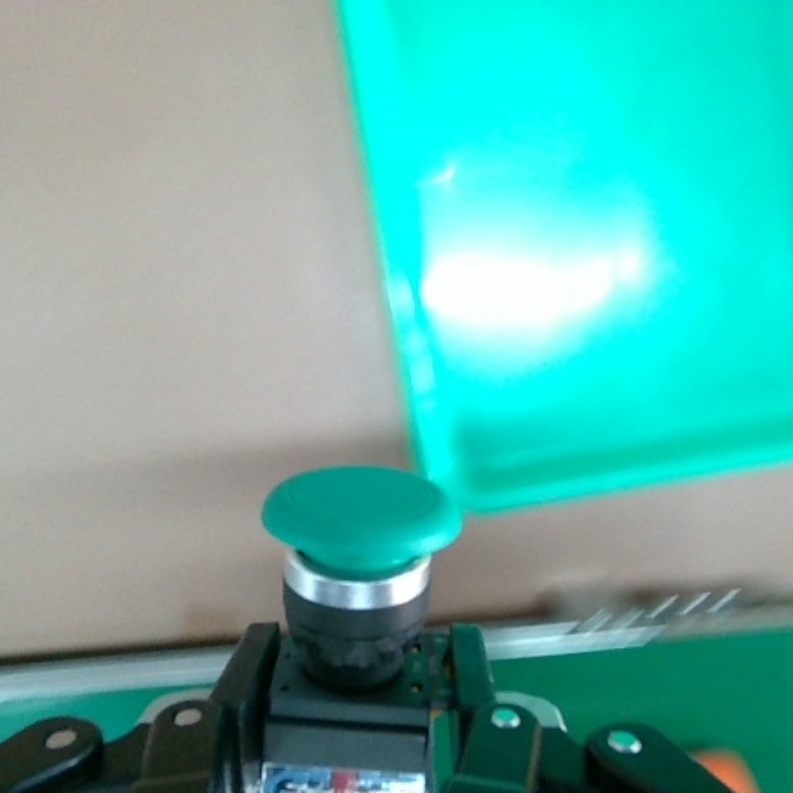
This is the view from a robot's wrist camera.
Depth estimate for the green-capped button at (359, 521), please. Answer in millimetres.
130
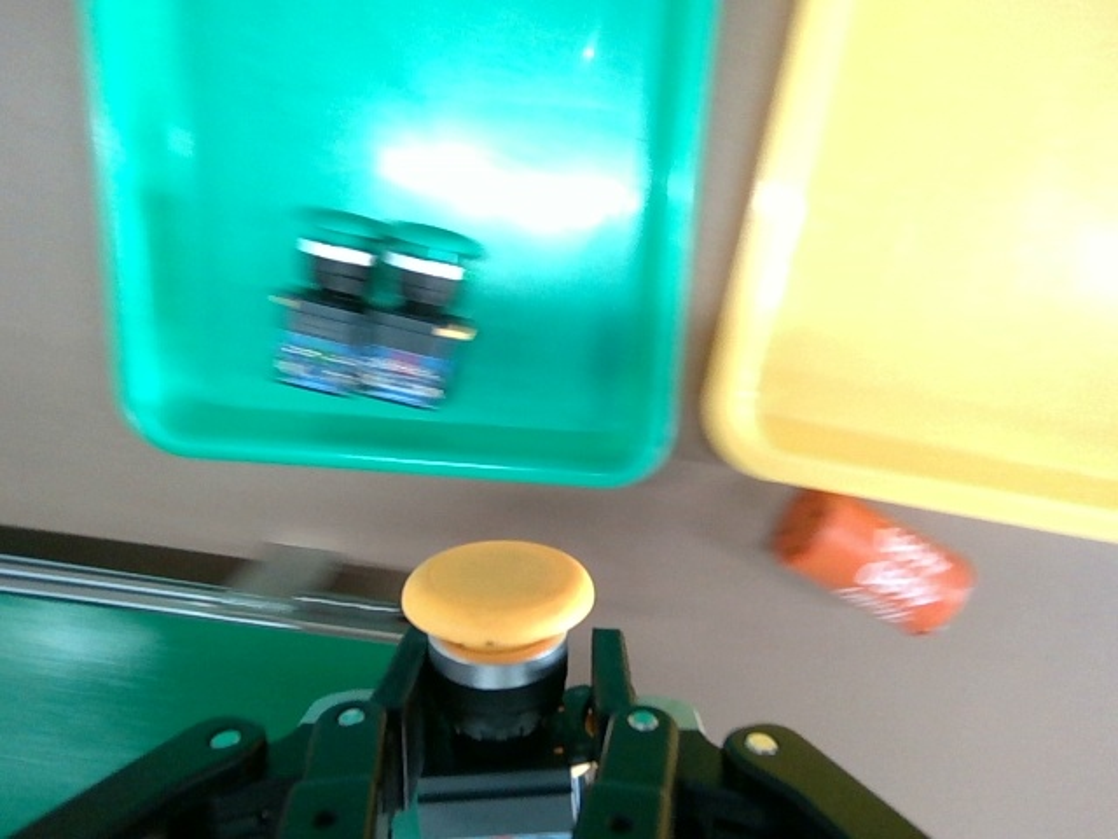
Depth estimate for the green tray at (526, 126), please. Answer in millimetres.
302
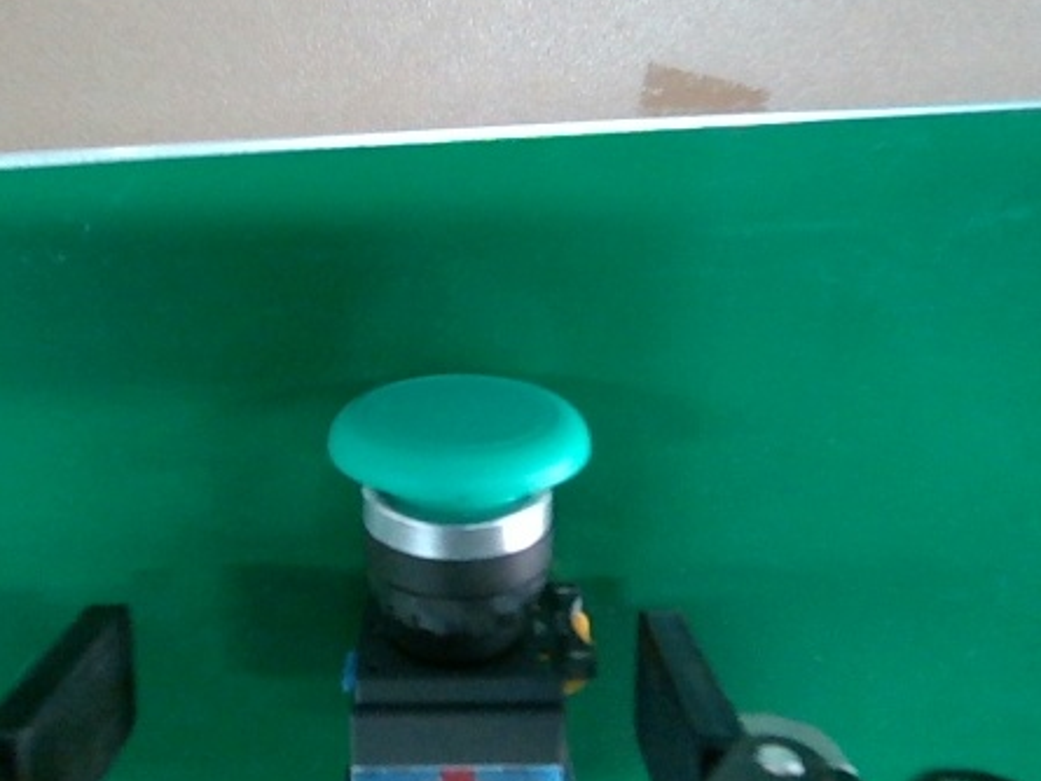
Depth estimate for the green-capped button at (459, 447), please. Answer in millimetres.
136
